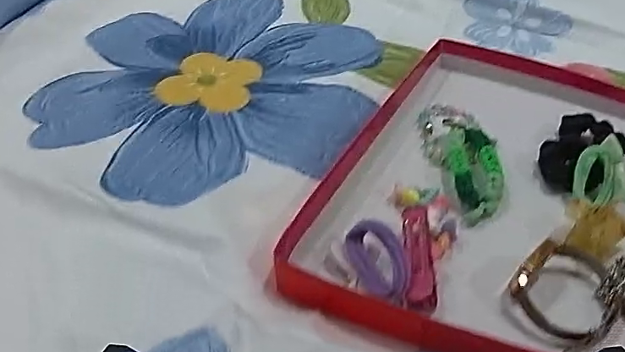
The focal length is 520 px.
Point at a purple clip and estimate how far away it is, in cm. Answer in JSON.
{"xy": [364, 261], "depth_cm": 26.7}
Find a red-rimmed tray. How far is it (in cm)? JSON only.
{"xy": [518, 101], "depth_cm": 41.8}
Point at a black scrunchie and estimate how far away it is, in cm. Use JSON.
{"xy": [580, 132], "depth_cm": 36.8}
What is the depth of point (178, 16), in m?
0.444
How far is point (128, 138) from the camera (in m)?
0.331
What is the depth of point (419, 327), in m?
0.229
